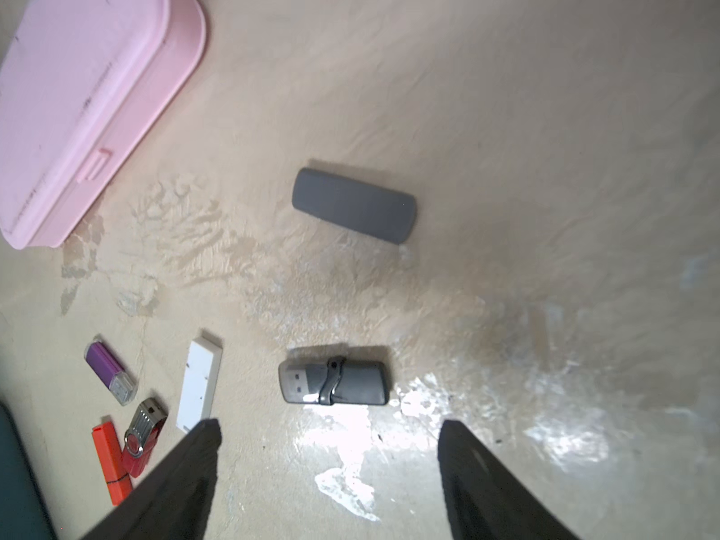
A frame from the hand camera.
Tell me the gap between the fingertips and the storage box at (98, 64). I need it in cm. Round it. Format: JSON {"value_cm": 20}
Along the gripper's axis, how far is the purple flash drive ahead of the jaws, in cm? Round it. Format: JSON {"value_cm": 10}
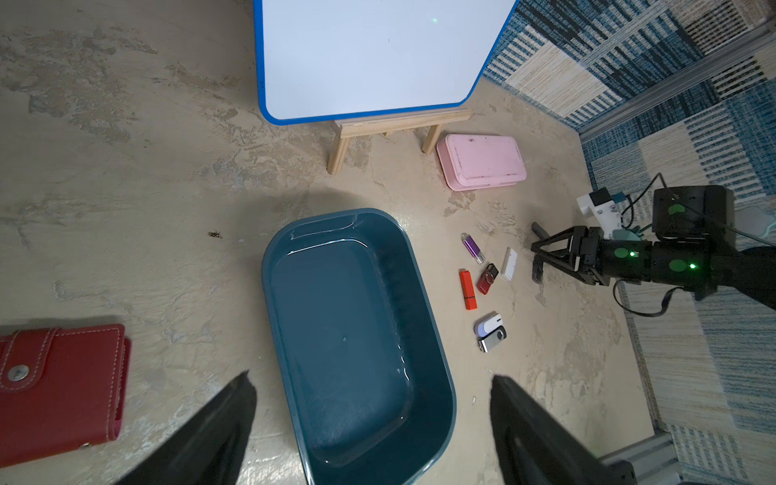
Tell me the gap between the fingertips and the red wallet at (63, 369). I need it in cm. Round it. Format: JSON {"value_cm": 25}
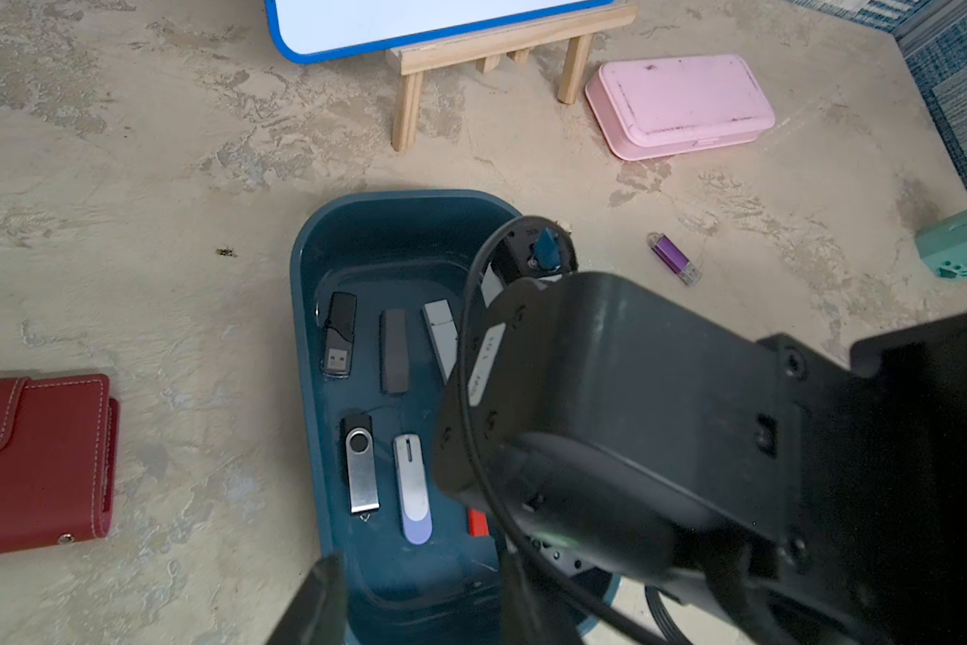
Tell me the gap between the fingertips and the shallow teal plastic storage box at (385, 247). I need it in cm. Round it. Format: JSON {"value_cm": 27}
